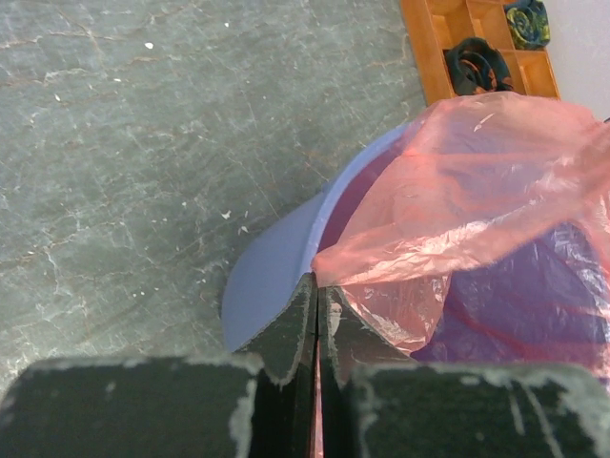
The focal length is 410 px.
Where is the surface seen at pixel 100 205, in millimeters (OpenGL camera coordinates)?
(-198, 23, -409)

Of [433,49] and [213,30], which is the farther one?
[433,49]

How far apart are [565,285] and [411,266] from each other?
19.7cm

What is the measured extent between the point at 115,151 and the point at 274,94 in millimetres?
195

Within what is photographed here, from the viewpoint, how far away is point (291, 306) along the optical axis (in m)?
0.109

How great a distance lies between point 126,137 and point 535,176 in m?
0.388

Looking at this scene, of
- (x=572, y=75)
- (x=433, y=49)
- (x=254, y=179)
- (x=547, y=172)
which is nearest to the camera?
(x=547, y=172)

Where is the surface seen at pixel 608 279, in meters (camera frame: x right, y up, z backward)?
(0.198, -0.033, -0.257)

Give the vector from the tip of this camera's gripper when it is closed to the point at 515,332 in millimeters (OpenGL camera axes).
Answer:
(150, -57, -145)

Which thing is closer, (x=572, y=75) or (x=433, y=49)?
(x=433, y=49)

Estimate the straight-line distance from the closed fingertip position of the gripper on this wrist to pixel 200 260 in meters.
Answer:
0.313

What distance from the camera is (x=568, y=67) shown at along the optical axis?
69.1cm

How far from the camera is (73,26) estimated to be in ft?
1.394

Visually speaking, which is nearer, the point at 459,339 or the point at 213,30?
the point at 459,339

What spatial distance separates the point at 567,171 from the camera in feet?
0.576

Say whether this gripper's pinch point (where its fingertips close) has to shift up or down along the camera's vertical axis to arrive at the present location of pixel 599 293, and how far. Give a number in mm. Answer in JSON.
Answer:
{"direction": "down", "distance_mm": 23}

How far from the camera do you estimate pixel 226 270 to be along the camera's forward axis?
448 millimetres

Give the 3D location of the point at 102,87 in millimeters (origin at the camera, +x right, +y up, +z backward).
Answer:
(-206, 144, -427)

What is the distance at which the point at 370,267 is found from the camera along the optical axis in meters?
0.135

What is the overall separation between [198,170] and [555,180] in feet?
1.193

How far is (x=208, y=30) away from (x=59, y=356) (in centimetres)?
37.8

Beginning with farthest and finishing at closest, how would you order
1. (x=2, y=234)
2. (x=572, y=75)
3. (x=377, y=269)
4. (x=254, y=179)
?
(x=572, y=75), (x=254, y=179), (x=2, y=234), (x=377, y=269)

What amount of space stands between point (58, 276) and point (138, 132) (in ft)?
0.528

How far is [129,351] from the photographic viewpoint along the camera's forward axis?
1.309ft

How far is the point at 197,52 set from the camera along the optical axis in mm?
475

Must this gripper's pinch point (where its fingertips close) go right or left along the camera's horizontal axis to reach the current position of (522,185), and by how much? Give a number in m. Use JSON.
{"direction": "right", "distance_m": 0.085}

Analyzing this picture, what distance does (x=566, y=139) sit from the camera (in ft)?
0.631
